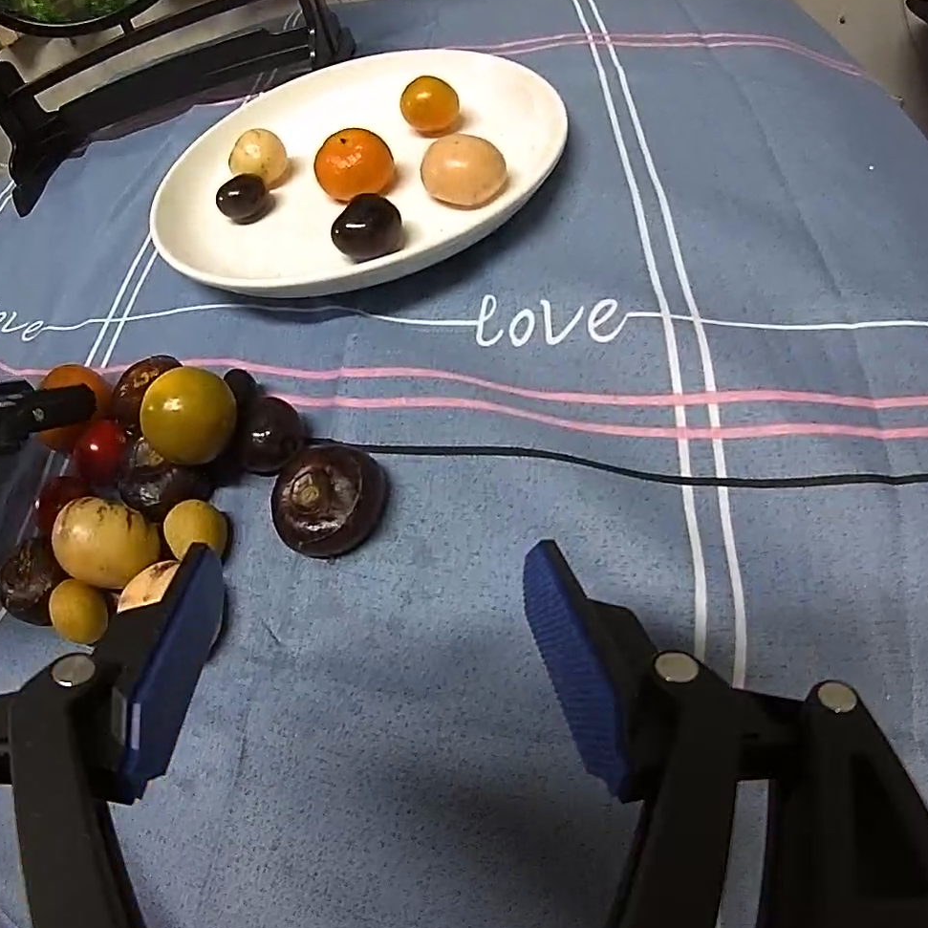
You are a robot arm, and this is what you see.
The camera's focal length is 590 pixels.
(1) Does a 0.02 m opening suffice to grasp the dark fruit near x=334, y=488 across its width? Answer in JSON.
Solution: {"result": false}
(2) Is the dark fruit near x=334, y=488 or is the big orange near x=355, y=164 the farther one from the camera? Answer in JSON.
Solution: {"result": "big orange"}
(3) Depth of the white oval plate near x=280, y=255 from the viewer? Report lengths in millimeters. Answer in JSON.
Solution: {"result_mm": 315}
